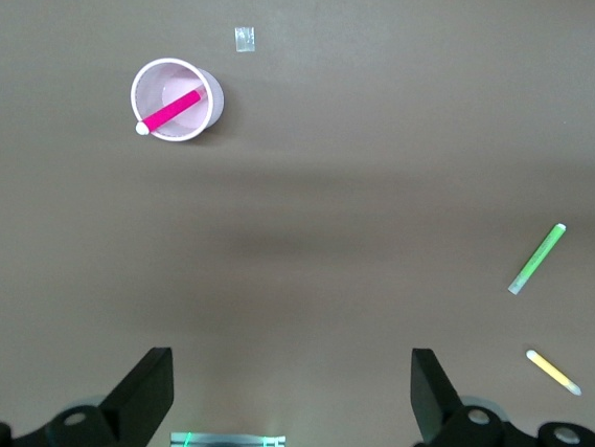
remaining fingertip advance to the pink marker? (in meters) approx. 0.331 meters
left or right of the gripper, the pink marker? left
